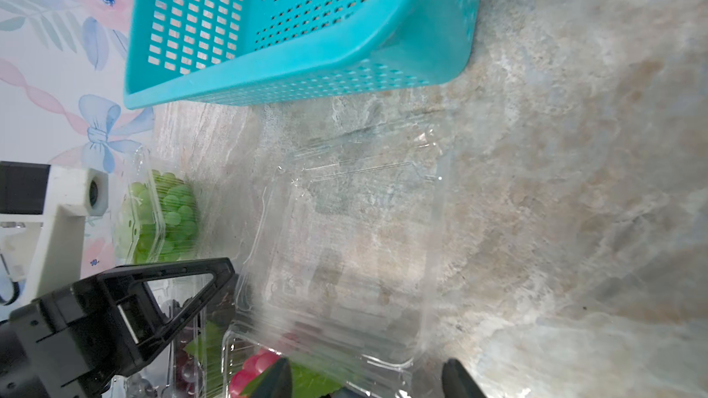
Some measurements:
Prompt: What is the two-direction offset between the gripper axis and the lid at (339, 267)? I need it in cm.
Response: left by 3.3, down by 6.3

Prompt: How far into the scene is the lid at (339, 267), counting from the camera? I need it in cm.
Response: 24.5

